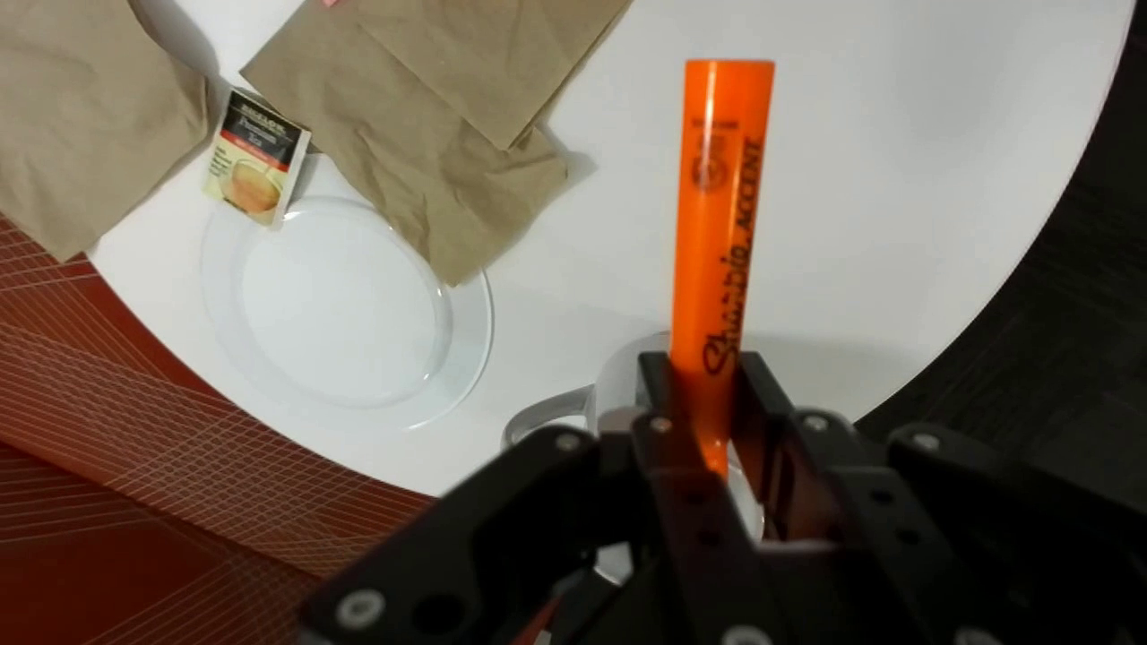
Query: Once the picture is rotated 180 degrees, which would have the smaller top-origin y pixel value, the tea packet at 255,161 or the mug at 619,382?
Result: the mug
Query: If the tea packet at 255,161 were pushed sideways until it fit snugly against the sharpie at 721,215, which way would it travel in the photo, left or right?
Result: right
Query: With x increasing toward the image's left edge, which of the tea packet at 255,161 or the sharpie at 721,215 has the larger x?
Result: the tea packet
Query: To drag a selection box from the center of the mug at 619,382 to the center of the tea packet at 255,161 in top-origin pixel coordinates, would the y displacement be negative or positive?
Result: negative
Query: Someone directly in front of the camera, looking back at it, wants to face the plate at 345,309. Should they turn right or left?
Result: right
